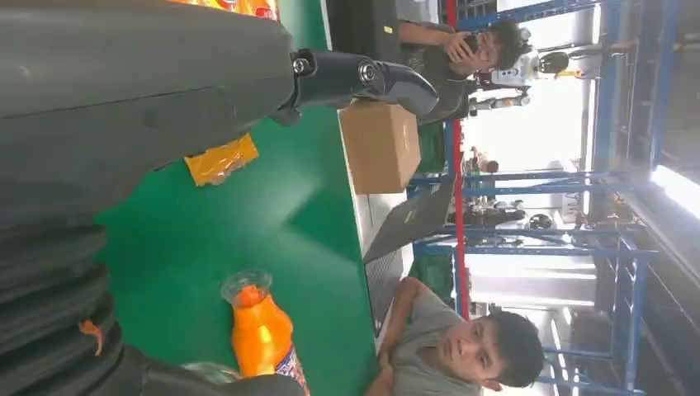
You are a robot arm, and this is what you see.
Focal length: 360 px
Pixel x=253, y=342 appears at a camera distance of 42 centimeters.
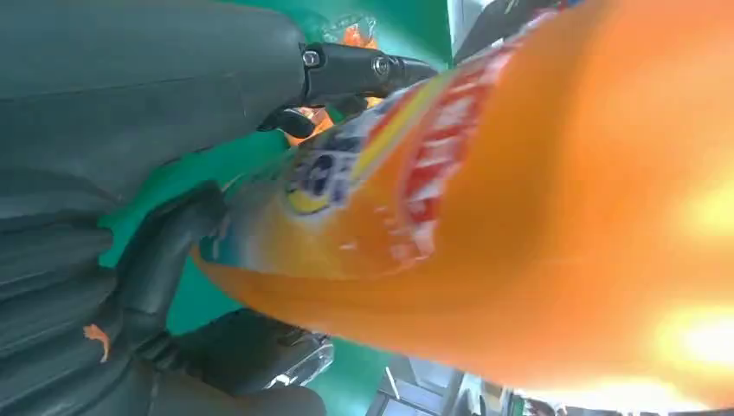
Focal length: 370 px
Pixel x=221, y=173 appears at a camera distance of 32 centimeters.
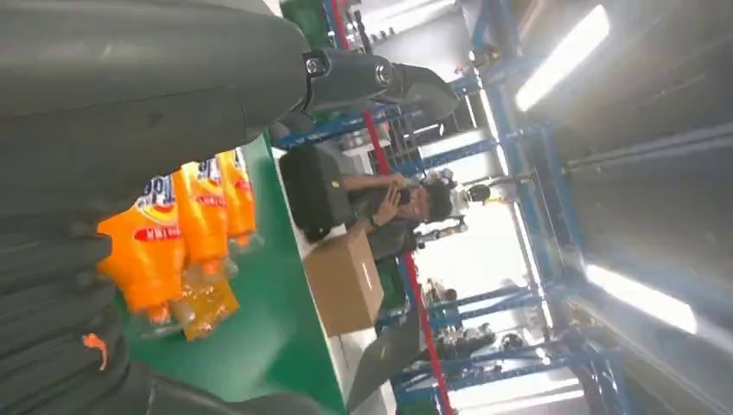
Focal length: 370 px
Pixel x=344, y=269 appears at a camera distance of 89 centimeters.
